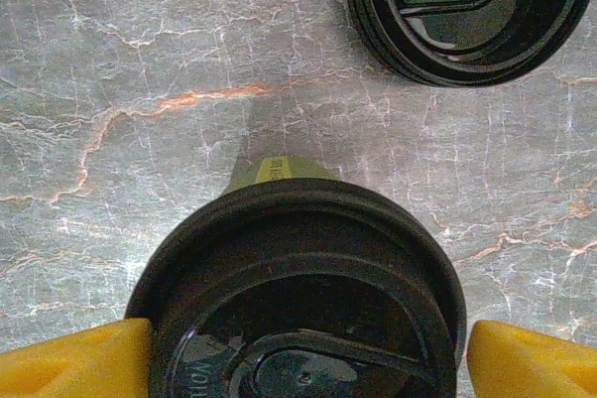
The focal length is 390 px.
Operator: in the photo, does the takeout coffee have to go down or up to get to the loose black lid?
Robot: up
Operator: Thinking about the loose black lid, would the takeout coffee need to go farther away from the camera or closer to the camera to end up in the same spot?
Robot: farther
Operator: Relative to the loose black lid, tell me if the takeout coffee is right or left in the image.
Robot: left
